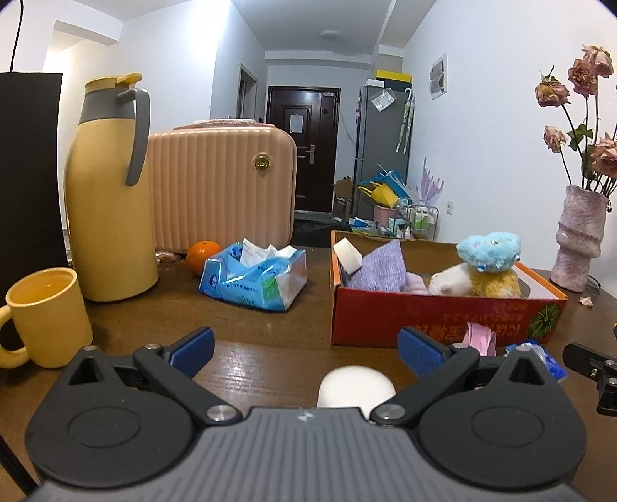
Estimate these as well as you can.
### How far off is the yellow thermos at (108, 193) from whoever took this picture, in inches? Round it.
Looks like 12in.

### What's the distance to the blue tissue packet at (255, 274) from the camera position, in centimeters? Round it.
Looks like 37cm.

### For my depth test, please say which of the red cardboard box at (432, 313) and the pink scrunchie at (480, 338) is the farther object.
The red cardboard box is further away.

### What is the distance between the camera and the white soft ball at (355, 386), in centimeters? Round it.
About 20cm from the camera.

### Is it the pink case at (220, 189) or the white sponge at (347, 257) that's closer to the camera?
That would be the white sponge.

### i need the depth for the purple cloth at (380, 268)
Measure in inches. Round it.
14in.

